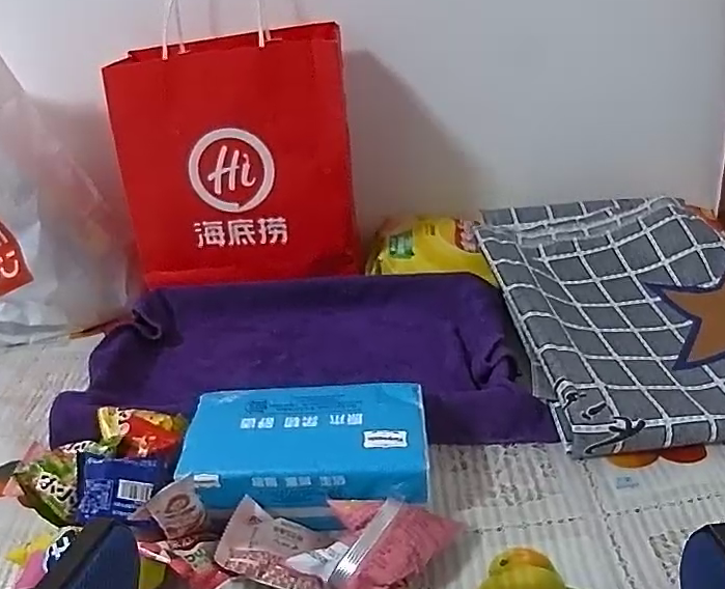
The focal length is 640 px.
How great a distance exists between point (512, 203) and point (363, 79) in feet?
0.73

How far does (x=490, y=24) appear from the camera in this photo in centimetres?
62.4

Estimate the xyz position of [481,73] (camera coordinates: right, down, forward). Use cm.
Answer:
(12.4, -24.0, 65.1)

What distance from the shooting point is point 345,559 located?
12.41 inches

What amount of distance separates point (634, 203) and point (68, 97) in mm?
644

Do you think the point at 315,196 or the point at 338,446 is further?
the point at 315,196

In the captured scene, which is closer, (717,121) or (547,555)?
(547,555)

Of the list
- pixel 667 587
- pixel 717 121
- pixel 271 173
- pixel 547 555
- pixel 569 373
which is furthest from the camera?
pixel 717 121

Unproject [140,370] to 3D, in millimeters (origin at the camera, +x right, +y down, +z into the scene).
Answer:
(-201, 66, 550)

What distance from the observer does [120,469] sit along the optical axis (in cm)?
36.6

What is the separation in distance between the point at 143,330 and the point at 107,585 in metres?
0.51

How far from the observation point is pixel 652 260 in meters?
0.60

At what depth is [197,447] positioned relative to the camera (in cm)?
38.4

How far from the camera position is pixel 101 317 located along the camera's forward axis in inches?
25.72

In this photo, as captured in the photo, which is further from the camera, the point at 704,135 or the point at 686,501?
the point at 704,135

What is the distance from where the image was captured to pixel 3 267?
1.931 ft

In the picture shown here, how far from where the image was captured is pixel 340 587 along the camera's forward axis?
1.023 ft

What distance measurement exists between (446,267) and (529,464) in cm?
25.9

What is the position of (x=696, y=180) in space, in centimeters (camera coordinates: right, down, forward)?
(40.7, -14.7, 70.3)

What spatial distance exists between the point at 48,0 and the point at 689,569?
74.8 centimetres

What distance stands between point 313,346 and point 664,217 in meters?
0.38

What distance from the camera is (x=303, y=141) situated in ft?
1.88

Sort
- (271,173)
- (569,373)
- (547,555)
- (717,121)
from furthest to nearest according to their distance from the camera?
(717,121)
(271,173)
(569,373)
(547,555)
